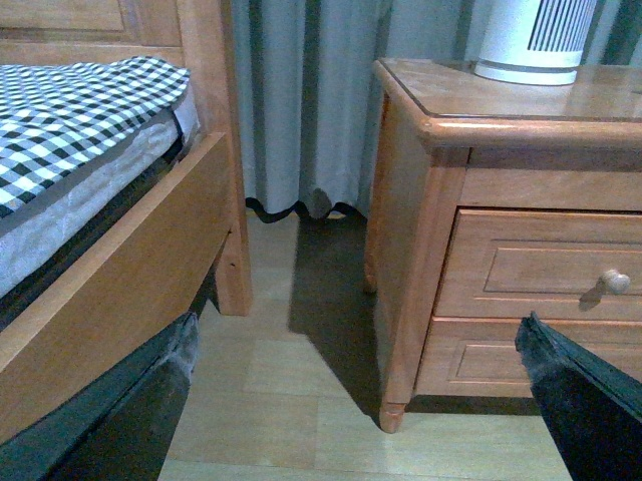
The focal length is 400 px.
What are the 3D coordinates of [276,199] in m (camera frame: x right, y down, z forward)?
(-0.122, -0.128, 1.108)

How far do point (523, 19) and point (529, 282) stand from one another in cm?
32.3

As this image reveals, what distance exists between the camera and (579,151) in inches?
14.36

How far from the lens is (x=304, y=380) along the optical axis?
2.280ft

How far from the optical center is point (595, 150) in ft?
1.194

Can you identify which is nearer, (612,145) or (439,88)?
(612,145)

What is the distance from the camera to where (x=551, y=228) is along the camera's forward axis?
41.0cm

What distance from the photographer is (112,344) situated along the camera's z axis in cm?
31.7

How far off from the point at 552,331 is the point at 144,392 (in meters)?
0.089

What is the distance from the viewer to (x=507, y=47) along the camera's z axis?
0.513 metres

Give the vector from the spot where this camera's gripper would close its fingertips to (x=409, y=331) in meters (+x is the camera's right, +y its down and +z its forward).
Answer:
(0.100, 0.083, 0.388)

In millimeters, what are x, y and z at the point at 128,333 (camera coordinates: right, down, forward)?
(-165, 75, 343)

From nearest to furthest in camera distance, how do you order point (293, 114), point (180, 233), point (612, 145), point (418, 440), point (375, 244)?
point (612, 145)
point (180, 233)
point (418, 440)
point (375, 244)
point (293, 114)

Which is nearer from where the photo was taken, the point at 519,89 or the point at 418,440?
the point at 519,89

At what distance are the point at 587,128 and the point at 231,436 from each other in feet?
1.958

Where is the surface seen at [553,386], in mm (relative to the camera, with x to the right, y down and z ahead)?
(51, 31, 87)

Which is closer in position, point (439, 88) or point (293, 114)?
point (439, 88)

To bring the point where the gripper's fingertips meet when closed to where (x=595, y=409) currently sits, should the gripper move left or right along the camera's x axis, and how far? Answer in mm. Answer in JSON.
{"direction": "right", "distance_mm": 44}

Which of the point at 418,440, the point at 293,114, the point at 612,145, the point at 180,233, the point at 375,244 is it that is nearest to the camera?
the point at 612,145

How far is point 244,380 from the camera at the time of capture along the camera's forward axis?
27.18 inches

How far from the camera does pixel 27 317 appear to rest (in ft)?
0.806

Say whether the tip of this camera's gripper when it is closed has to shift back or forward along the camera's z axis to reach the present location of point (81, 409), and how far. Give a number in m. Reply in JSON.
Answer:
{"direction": "back", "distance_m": 0.034}

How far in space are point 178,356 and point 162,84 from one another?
46.8 cm

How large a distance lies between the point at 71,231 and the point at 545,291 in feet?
1.556

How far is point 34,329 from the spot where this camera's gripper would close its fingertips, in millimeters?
228

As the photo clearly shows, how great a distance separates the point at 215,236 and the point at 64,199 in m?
0.275

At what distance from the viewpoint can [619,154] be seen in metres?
0.365
